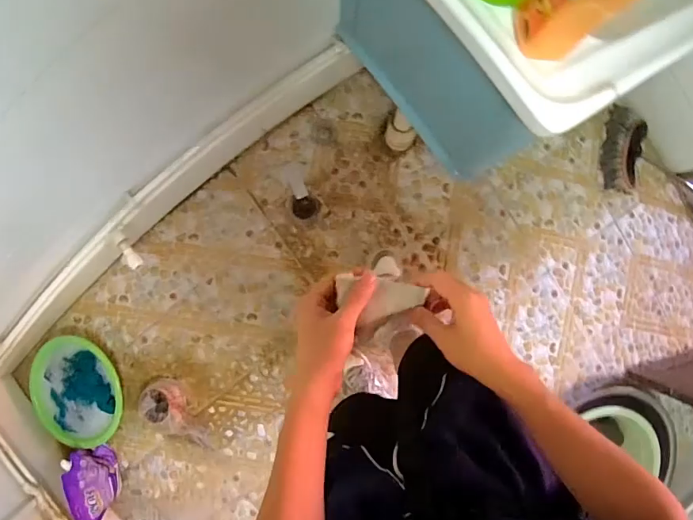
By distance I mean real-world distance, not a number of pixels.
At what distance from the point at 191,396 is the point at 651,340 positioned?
4.771 ft

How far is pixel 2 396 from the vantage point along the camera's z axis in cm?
116.3

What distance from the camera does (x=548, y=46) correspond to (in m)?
0.517

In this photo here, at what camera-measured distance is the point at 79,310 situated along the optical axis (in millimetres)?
1346

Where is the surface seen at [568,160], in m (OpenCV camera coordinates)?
(0.658, -0.319, 1.345)

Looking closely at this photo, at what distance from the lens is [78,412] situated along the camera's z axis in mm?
1255

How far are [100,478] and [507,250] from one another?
1.391 m

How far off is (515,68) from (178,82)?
2.002 feet

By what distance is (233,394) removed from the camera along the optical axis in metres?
1.363

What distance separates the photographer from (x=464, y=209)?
1379 mm

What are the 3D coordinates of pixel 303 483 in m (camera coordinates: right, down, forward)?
(-0.043, 0.201, 0.407)

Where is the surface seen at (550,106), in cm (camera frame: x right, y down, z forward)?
(23.6, -19.2, 52.6)

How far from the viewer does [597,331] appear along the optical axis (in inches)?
53.01

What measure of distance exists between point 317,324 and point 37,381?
123.5 cm

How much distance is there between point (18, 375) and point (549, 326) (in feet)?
5.737

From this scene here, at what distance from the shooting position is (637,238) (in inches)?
52.98

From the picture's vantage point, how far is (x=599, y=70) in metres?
0.542
